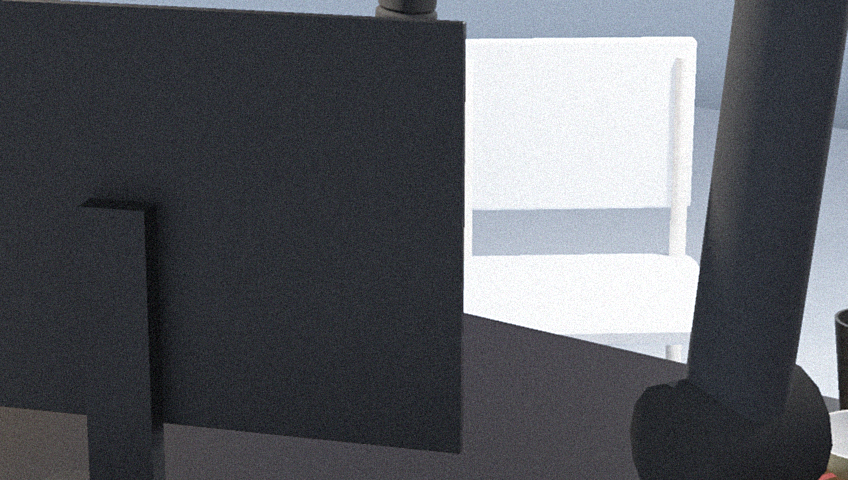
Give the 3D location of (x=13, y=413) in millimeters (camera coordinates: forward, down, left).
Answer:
(1998, 162, 384)

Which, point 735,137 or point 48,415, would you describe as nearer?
point 735,137

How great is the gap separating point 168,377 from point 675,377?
0.60m

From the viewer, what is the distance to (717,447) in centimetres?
150.7

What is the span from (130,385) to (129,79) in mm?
241

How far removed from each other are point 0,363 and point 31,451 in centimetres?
19.6

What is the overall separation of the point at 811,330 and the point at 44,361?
10.908 ft

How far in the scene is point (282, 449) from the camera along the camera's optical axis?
191.4 cm

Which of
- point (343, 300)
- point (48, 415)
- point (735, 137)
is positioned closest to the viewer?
point (735, 137)

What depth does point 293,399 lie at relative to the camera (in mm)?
1672

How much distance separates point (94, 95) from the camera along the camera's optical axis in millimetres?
1646

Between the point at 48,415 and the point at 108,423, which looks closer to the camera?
the point at 108,423

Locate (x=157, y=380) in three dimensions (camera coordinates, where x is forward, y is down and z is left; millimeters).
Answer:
(1687, 111, 211)

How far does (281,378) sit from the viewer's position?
1.67m

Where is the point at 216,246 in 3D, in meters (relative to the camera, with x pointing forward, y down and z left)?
(1.654, 0.005, 0.161)

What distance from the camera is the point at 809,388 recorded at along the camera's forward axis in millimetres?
1562

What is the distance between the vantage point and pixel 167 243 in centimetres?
166.4

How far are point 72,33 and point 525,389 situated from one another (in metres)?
0.64

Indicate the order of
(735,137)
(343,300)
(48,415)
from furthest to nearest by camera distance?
(48,415)
(343,300)
(735,137)

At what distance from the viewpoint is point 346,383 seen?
165.6cm

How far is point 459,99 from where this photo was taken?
5.149 feet

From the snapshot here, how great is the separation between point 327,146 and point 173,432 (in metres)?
0.45

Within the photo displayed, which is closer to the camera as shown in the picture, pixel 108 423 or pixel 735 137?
pixel 735 137
